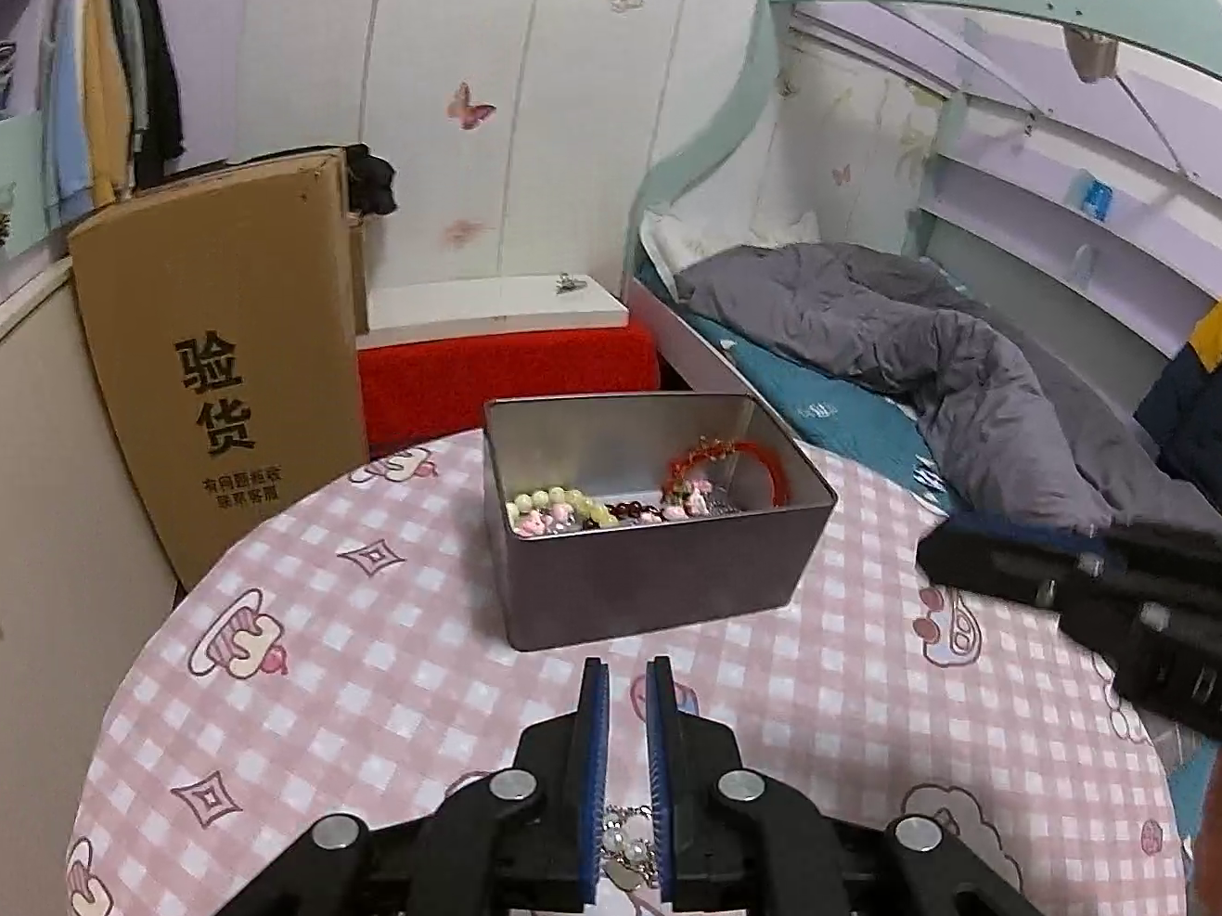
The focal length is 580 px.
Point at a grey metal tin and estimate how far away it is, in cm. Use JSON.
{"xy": [671, 568], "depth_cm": 23.3}
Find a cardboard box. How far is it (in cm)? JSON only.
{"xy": [224, 349], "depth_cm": 68.0}
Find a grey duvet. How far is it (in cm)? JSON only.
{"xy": [928, 357], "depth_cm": 104.1}
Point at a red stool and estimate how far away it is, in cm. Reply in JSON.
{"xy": [502, 374], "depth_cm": 130.8}
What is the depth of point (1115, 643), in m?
0.086
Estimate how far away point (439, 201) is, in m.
1.260
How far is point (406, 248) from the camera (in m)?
1.314
